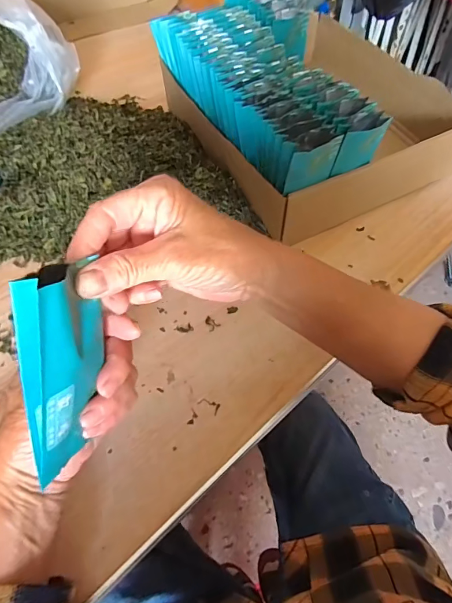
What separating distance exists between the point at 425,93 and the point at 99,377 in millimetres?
512

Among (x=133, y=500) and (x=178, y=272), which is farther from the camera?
(x=133, y=500)

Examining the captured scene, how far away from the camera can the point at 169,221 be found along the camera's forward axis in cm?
23.2

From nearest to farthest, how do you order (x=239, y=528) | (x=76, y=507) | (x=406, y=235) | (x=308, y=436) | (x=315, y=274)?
(x=315, y=274) → (x=76, y=507) → (x=406, y=235) → (x=308, y=436) → (x=239, y=528)

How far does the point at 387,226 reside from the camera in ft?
1.538

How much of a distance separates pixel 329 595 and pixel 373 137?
43.1cm

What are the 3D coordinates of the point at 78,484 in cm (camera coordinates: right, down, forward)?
(-11.6, 14.4, 32.3)

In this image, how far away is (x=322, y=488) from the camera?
531 mm

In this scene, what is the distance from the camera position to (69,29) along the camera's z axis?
2.558 ft

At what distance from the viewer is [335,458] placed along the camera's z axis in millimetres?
556

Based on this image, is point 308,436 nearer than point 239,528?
Yes

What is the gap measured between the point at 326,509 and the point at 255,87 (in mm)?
507

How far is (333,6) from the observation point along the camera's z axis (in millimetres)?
1186

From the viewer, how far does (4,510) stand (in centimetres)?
24.6

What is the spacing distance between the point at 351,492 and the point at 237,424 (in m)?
0.269

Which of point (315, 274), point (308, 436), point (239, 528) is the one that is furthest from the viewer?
point (239, 528)

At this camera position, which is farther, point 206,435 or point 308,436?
point 308,436

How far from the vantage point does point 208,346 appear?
0.388 metres

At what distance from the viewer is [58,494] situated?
27.1 centimetres

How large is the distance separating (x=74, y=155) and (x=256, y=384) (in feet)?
1.056

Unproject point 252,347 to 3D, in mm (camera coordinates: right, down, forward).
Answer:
(27, 45, 384)

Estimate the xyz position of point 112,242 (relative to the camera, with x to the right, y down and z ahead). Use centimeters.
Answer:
(-7.1, -3.7, 24.9)

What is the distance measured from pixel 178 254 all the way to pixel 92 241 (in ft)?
0.156
